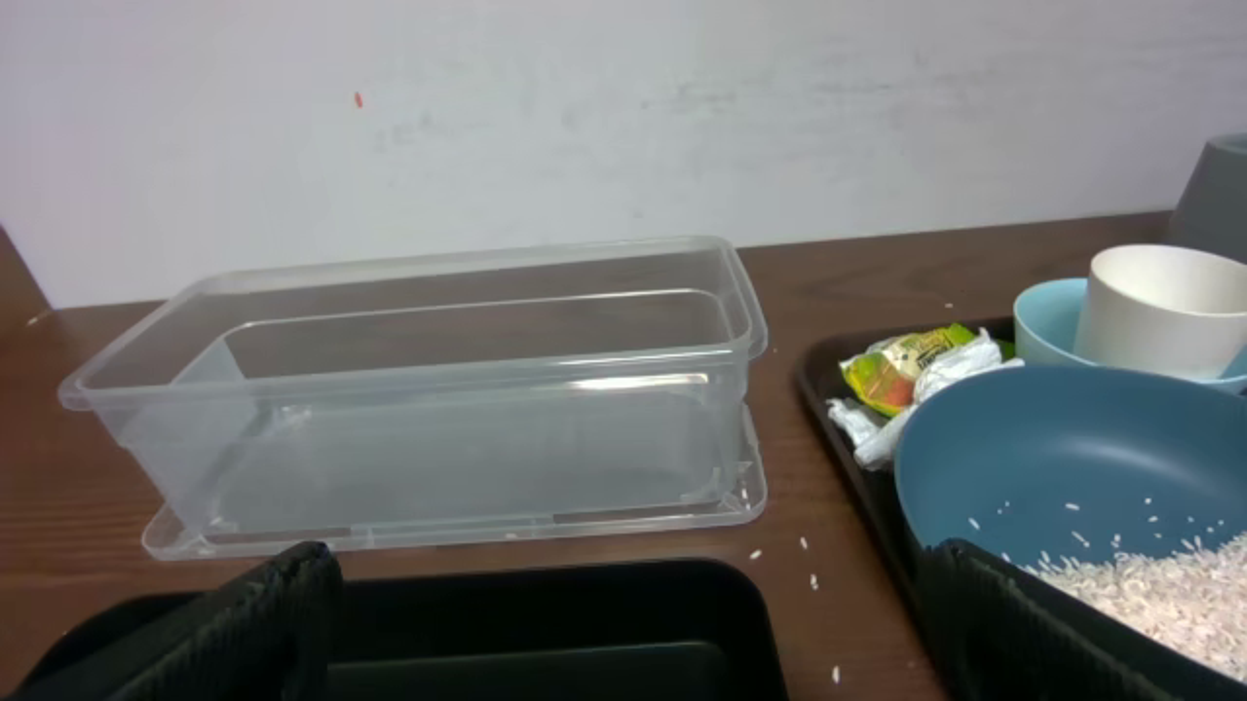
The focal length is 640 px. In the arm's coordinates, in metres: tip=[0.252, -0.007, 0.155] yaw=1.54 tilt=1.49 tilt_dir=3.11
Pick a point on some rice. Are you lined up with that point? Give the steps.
Rice: at (1175, 596)
Spot straight below the gripper: below the picture
Error right in the picture: about 0.216 m
Error up in the picture: about 0.104 m
Picture right, in the arm's axes = (cos(yaw), sin(yaw)) = (cos(1.54), sin(1.54)) = (0.031, 1.000)
Picture up, in the arm's axes = (-sin(yaw), cos(yaw)) = (-1.000, 0.031)
Move = error right * picture right + error up * picture up = 0.216 * (0.031, 1.000) + 0.104 * (-1.000, 0.031) = (-0.097, 0.219) m
New position = tip + move = (0.252, -0.007) + (-0.097, 0.219) = (0.155, 0.212) m
Length of the move = sqrt((-0.097)^2 + 0.219^2) = 0.240 m
Lined up (within 0.02 m)? 0.240 >= 0.02, so no
